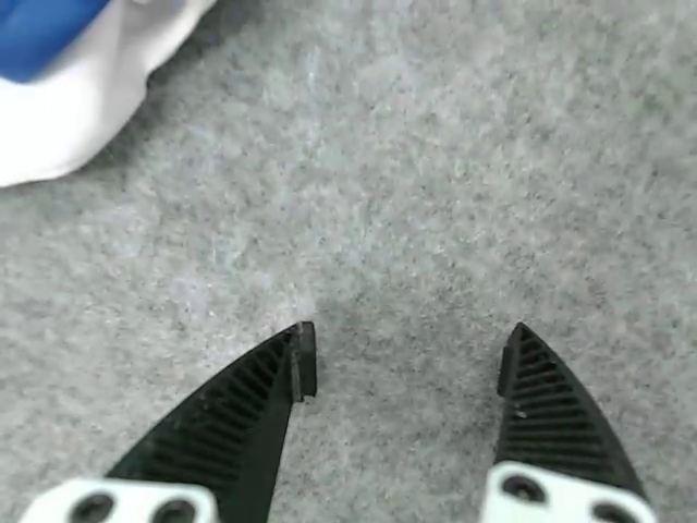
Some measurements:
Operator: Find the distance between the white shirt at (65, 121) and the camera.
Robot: I'd say 10.6 centimeters.
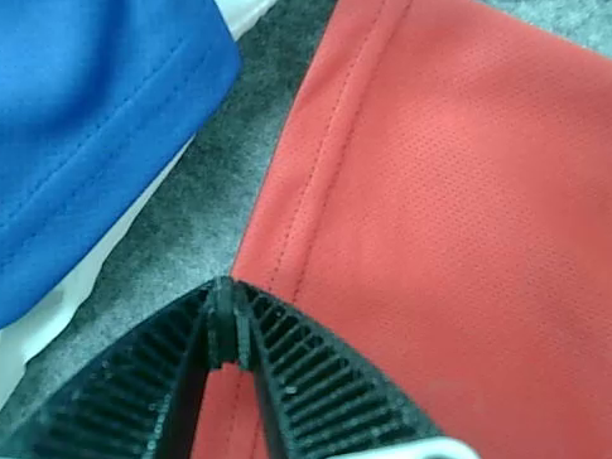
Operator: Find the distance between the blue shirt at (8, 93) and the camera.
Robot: I'd say 10.4 centimeters.
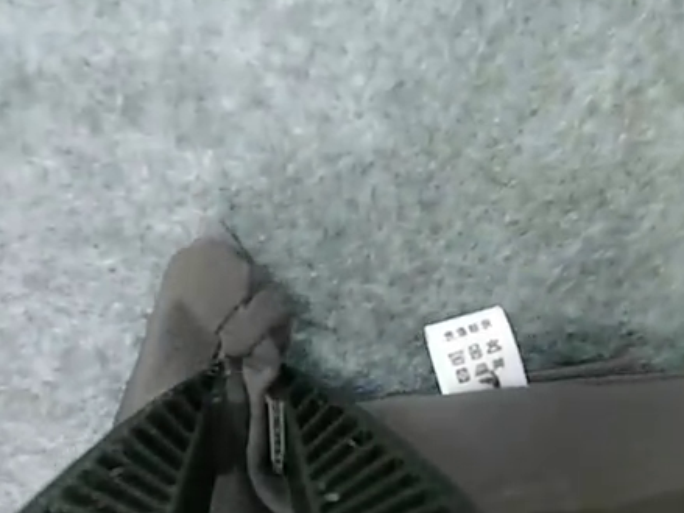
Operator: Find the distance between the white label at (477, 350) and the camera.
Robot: I'd say 12.9 centimeters.
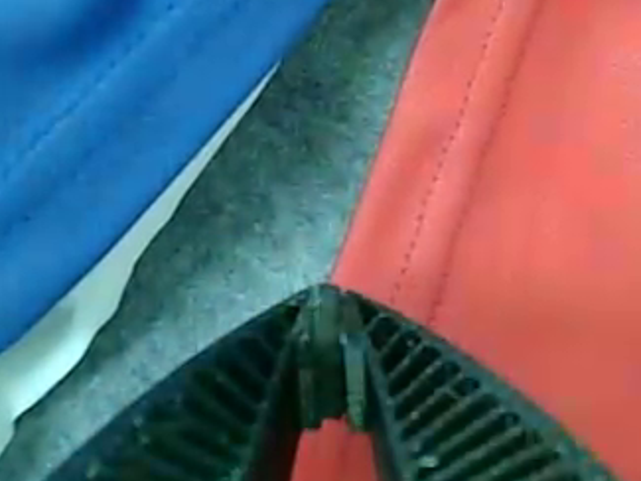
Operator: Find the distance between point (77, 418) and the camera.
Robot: I'd say 15.7 centimeters.
